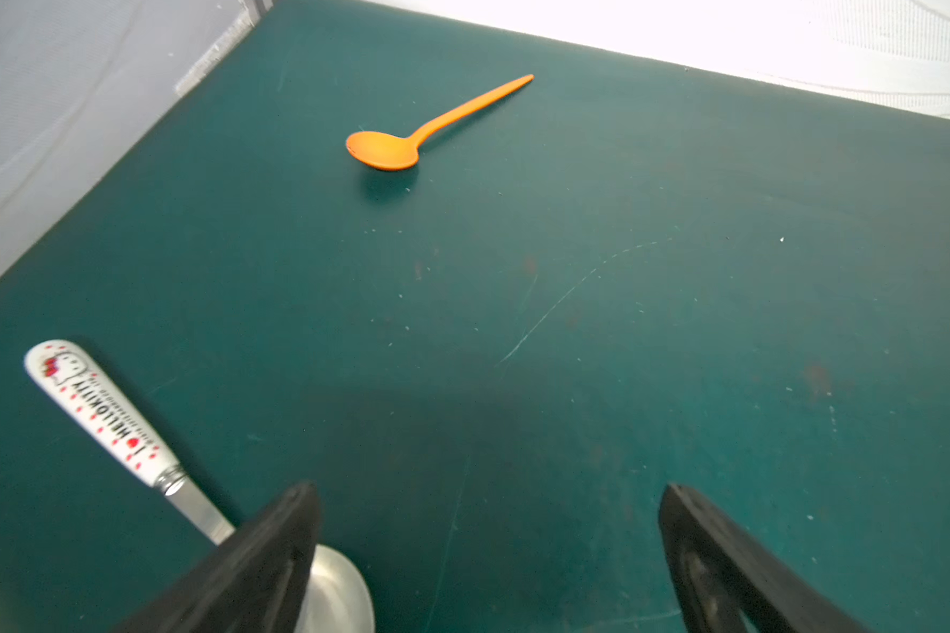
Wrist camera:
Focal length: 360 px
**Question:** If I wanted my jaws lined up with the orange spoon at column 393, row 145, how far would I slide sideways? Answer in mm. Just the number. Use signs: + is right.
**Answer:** -64

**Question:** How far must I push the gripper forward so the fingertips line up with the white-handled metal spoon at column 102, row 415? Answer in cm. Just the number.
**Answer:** 4.3

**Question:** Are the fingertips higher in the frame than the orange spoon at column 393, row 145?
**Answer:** No.

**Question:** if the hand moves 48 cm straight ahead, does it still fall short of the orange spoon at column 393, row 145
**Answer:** No.

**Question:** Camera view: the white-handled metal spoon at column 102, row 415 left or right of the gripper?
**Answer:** left

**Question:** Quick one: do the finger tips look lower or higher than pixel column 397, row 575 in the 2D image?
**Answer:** Higher.

